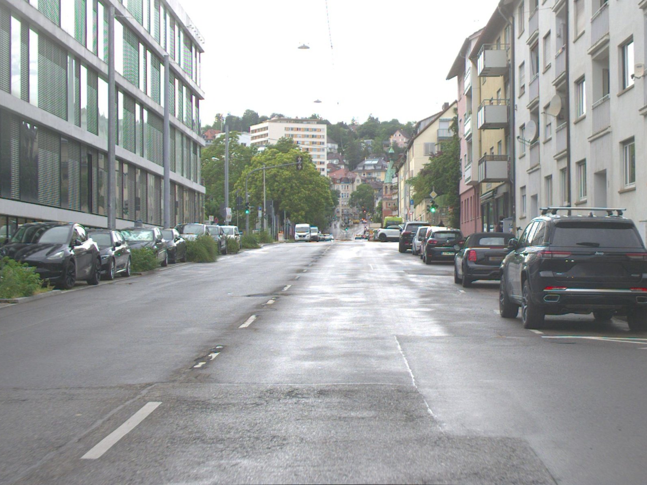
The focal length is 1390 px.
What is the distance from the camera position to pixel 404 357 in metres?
17.4

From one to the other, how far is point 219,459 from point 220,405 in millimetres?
2879

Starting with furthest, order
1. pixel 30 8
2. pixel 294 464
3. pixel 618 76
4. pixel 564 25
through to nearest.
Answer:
pixel 564 25, pixel 30 8, pixel 618 76, pixel 294 464

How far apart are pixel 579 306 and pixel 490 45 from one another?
2313 inches

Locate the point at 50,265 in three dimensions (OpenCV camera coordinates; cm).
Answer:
(-650, 55, 3300)

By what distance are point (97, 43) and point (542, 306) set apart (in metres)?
44.4

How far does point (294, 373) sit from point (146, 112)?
60.5 m

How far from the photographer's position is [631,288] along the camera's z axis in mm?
20531

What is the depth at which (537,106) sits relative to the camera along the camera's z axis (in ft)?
202

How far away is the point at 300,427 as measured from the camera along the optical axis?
37.5 ft

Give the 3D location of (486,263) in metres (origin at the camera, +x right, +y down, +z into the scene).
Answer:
(4.21, 0.55, 35.76)

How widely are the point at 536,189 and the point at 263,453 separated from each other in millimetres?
53622

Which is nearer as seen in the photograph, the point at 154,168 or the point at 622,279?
the point at 622,279

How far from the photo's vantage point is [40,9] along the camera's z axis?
4991cm

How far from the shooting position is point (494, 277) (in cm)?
3579

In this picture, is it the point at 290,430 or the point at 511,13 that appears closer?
the point at 290,430

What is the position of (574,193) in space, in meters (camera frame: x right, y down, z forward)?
(9.24, -1.78, 50.87)

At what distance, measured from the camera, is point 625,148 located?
4024 centimetres

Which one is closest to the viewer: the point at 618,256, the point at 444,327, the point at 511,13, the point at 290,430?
the point at 290,430

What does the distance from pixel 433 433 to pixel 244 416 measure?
70.0 inches

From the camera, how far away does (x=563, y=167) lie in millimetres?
53077

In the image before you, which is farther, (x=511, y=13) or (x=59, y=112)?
(x=511, y=13)

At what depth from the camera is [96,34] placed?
6146 cm
